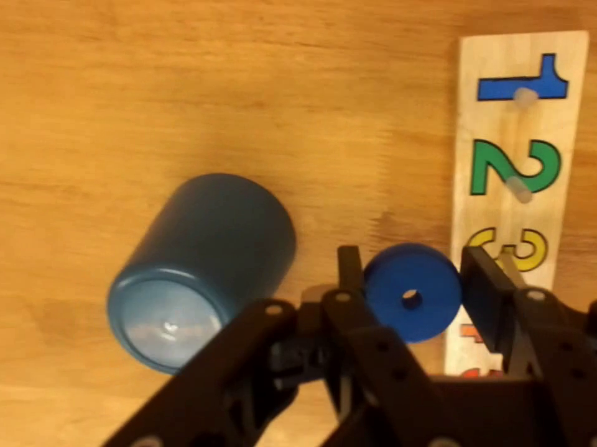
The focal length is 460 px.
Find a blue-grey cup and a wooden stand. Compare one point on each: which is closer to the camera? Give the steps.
Blue-grey cup: pixel (203, 242), depth ≈ 19.2 cm
Wooden stand: pixel (508, 125), depth ≈ 22.0 cm
Compare the depths: 19.2 < 22.0
Closer to the camera: blue-grey cup
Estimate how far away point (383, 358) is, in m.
0.09
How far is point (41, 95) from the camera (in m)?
0.24
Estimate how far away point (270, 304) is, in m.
0.12
